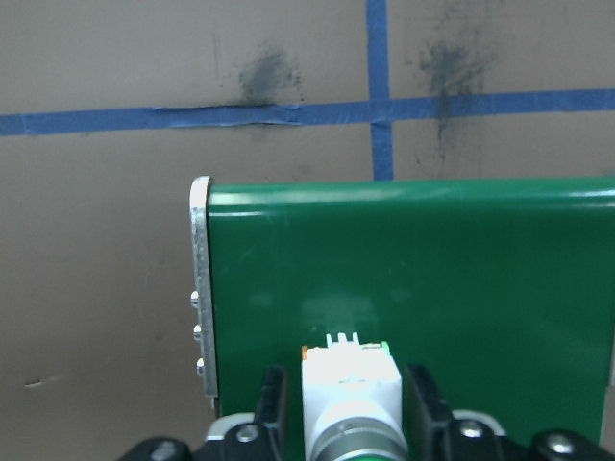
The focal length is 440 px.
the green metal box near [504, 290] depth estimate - 6.4 inches.
